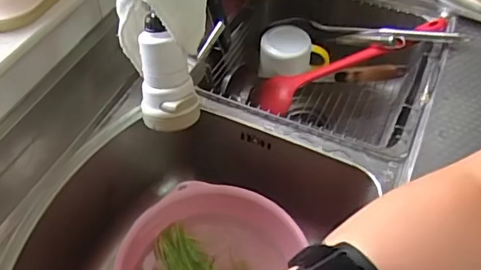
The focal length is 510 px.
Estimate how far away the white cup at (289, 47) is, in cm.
86.2
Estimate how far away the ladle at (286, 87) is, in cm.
80.6
